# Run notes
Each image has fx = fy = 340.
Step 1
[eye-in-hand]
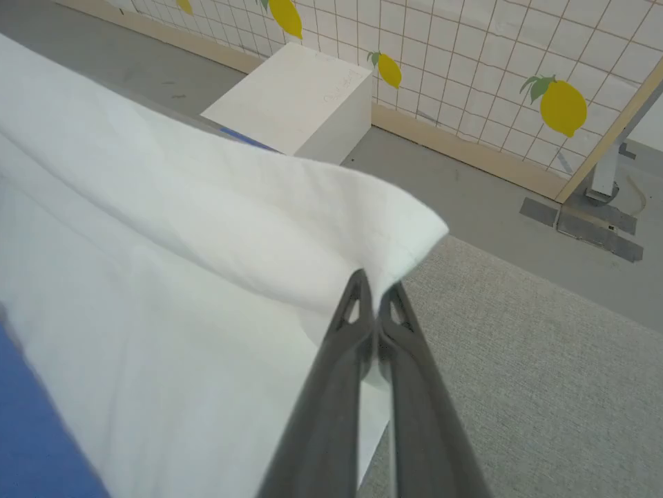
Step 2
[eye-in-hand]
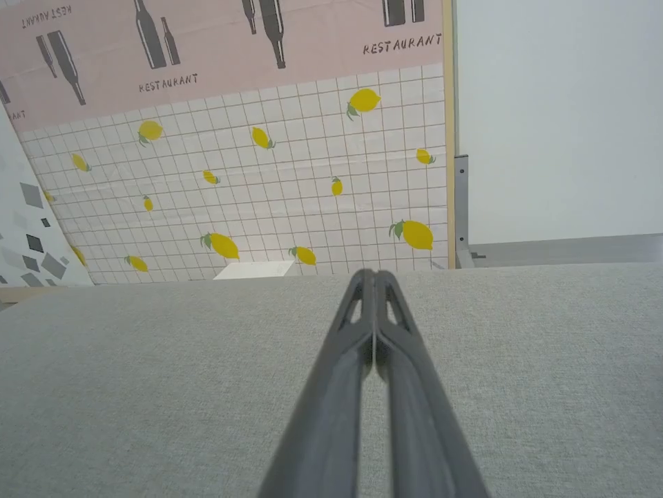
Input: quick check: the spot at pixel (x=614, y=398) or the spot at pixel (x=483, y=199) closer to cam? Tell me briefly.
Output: I'd say the spot at pixel (x=614, y=398).
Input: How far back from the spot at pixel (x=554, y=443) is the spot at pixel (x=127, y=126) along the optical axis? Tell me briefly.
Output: 797 millimetres farther.
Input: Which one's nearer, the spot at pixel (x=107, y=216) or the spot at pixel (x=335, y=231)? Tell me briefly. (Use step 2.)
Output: That would be the spot at pixel (x=335, y=231).
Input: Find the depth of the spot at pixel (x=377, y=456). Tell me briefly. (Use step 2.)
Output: 206 millimetres.
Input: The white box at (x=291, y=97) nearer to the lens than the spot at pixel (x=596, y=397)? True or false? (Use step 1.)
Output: false
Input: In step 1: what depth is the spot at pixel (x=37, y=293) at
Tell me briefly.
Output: Roughly 236 millimetres from the viewpoint.
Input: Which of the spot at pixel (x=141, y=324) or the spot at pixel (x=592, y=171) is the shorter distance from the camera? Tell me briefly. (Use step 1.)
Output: Looks like the spot at pixel (x=141, y=324).
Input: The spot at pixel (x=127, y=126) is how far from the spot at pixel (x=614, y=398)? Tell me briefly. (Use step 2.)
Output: It comes to 1177 millimetres.
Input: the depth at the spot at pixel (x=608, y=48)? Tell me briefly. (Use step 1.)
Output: That's 445 millimetres.
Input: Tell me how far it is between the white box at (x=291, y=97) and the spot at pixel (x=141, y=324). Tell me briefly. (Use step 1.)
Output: Just about 592 millimetres.
